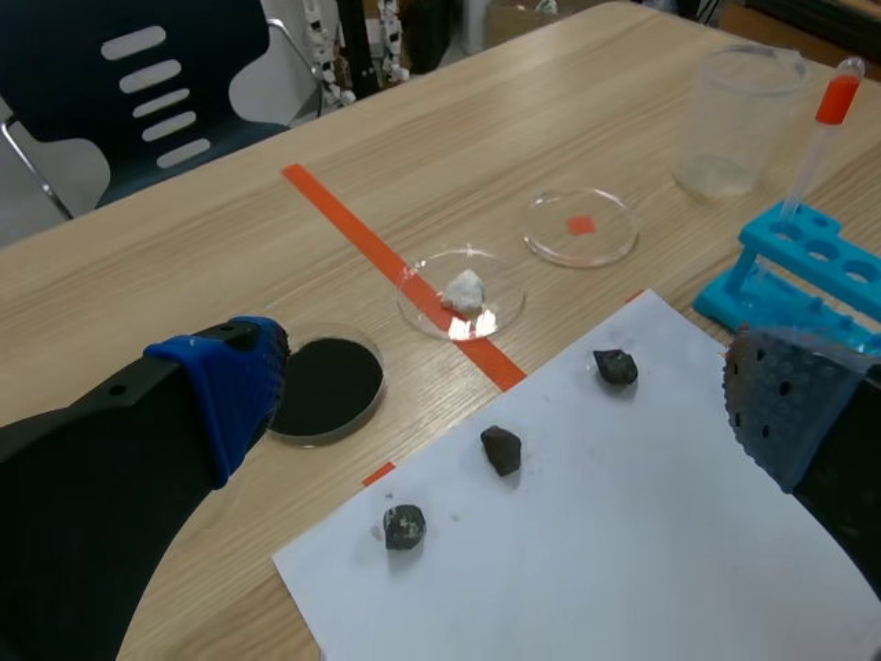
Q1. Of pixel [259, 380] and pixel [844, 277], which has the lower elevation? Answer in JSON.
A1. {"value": "pixel [844, 277]"}

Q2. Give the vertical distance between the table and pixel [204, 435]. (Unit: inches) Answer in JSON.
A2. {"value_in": 8.1}

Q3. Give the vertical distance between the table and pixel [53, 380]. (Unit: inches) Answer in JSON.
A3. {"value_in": 0.0}

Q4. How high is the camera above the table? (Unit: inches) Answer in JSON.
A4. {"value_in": 11.2}

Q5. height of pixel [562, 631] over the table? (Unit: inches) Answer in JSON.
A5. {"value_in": 0.0}

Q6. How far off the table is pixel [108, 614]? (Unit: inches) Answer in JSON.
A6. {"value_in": 8.3}

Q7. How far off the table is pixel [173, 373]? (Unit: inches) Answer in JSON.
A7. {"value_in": 8.6}

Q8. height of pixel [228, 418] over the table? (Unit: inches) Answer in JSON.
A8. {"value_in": 8.0}

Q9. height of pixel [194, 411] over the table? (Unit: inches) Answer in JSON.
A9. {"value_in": 8.3}

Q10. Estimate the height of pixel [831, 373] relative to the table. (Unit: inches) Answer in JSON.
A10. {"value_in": 8.5}

